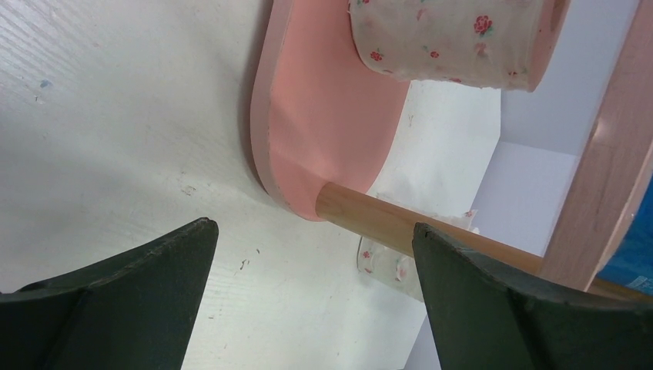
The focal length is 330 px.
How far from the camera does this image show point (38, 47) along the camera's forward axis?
5.04 inches

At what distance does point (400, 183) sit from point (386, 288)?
18.8 centimetres

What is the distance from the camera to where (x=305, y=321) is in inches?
14.23

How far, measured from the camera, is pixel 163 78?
16.9 centimetres

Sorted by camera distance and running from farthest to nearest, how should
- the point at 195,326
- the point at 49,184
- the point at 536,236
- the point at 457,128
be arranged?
the point at 536,236 > the point at 457,128 > the point at 195,326 > the point at 49,184

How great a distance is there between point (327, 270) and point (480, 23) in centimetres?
27.2

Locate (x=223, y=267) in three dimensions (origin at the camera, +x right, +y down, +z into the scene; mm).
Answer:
(-73, 57, 242)

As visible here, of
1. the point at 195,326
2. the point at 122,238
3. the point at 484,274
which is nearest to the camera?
the point at 484,274

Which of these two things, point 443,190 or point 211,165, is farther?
point 443,190

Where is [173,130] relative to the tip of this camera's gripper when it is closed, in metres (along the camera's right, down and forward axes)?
(-0.078, -0.049, 0.032)

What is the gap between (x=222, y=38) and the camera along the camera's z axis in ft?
0.615

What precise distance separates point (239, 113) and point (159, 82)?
5.4 cm

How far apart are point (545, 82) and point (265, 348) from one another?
2.543ft

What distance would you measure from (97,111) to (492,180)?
3.292 ft

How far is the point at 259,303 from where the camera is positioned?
0.948 feet

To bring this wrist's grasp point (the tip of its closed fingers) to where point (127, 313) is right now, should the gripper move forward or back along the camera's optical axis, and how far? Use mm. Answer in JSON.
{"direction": "back", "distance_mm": 66}

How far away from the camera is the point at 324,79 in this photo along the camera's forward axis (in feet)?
0.744

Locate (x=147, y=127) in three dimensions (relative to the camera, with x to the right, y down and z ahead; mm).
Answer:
(-91, -32, 170)

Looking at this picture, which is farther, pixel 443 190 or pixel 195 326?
pixel 443 190

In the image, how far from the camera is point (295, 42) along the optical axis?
7.75 inches

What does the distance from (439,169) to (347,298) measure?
0.941 feet

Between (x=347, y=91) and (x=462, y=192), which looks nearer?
(x=347, y=91)

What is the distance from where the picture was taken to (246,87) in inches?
8.31

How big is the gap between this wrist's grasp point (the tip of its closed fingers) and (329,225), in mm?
194

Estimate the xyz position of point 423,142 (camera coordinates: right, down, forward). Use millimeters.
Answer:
(144, -67, 486)

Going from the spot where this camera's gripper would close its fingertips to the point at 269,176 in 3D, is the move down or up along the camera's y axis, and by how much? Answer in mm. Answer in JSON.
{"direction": "up", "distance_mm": 25}

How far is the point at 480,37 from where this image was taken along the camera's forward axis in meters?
0.184
